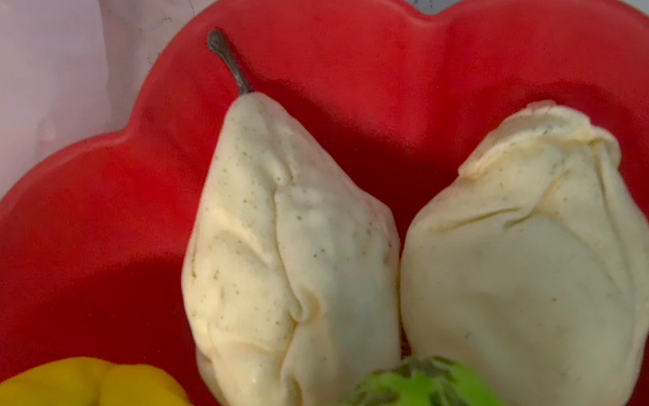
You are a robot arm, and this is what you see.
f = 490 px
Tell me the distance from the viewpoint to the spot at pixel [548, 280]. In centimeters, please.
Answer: 11.2 centimeters
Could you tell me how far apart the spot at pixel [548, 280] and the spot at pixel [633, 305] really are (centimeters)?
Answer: 2.1 centimeters
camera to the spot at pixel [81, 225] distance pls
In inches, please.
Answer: 5.9 inches
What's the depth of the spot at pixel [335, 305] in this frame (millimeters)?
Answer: 117 millimeters
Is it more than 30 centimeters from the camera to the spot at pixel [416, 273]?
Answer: Nope
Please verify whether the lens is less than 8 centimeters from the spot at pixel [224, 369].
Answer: Nope
